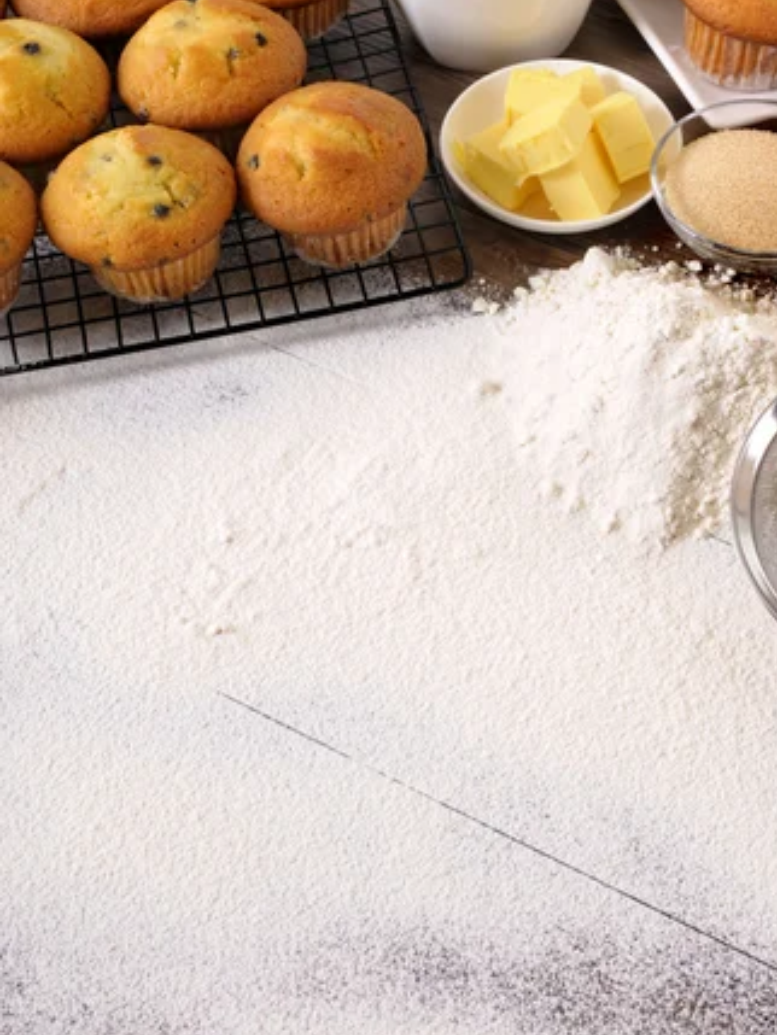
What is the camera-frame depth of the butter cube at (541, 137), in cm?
116.5
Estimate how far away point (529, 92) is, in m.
1.179
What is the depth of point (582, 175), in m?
1.177
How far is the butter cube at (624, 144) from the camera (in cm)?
117.6
